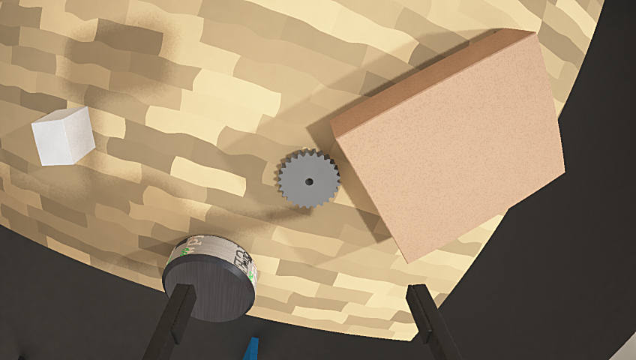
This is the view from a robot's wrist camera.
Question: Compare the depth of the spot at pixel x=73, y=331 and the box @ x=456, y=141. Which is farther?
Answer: The spot at pixel x=73, y=331.

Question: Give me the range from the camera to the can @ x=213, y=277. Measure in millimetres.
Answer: 255 mm.

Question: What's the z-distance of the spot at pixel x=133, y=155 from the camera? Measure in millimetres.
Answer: 240 mm.

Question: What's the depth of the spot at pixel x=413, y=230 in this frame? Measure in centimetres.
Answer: 23.9 cm.

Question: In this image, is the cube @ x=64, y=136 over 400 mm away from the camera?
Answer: No.

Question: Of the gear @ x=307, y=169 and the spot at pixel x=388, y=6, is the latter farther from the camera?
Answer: No.

